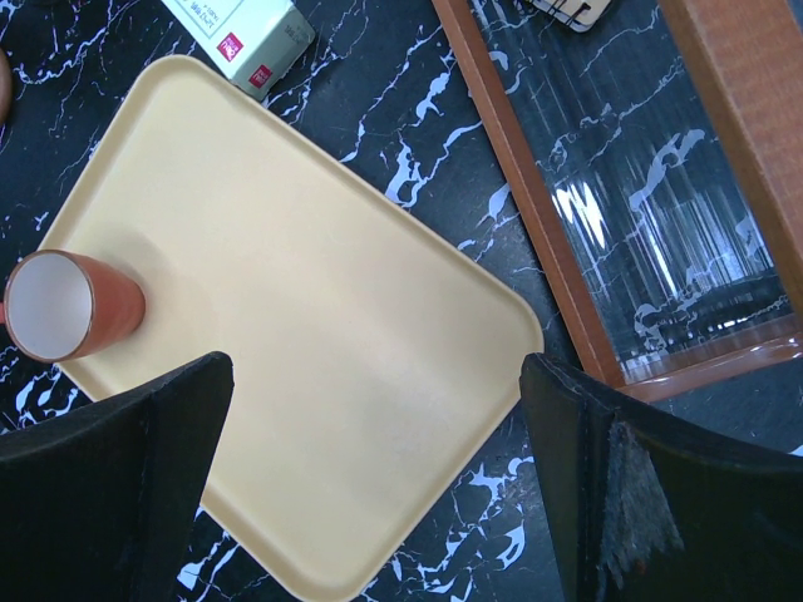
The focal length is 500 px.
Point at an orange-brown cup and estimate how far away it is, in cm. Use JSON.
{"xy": [70, 306], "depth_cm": 27.4}
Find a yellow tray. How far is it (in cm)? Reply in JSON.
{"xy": [378, 350], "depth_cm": 28.8}
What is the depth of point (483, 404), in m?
0.274
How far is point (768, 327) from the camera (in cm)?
24.2
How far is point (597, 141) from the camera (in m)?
0.261
